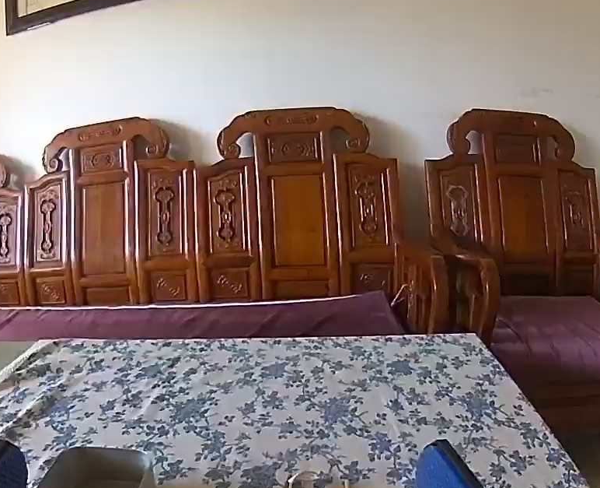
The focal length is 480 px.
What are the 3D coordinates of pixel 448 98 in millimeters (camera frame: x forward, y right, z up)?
(1637, 550, 535)

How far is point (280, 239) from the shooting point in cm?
163.0

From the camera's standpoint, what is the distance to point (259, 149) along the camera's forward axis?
5.391ft

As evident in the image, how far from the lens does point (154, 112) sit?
1678mm

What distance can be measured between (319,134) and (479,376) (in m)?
1.06

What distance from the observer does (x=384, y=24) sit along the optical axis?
160.2cm

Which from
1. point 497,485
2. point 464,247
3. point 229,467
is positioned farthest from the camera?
point 464,247

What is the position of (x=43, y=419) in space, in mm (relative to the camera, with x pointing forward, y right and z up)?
(650, -407, -274)

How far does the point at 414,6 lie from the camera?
5.201ft

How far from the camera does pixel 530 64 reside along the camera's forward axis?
1.60 metres

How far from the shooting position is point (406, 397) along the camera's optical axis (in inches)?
28.87

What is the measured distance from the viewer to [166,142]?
166.8cm

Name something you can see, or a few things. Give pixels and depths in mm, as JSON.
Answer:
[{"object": "blue-flowered tablecloth", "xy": [273, 404], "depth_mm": 725}, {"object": "armchair", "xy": [560, 272], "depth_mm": 1569}, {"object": "carved wooden sofa", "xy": [164, 240], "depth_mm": 1645}]

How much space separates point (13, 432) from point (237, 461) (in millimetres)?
369

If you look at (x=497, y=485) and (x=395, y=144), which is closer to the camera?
(x=497, y=485)

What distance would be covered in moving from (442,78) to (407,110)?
187mm

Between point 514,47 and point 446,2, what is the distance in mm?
301

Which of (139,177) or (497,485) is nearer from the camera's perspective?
(497,485)
